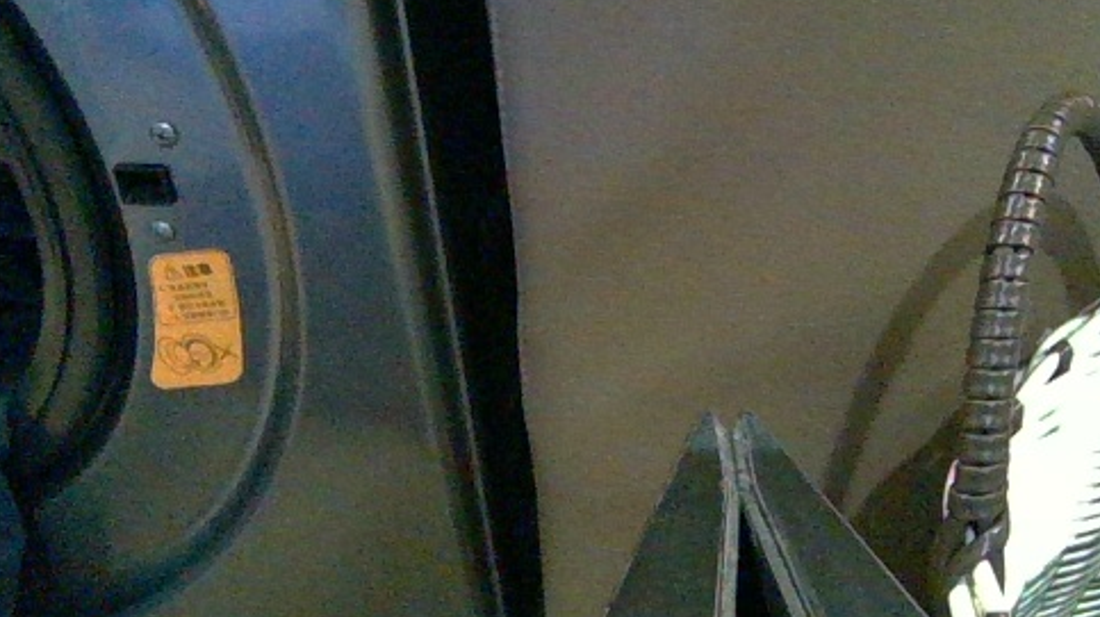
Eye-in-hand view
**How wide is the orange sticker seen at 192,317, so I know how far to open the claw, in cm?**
3.5 centimetres

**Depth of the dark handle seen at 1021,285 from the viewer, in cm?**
20.6 centimetres

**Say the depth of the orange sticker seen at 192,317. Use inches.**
13.5 inches

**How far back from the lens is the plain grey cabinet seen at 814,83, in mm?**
298 millimetres

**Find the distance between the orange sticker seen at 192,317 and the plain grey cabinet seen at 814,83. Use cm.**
24.6 centimetres

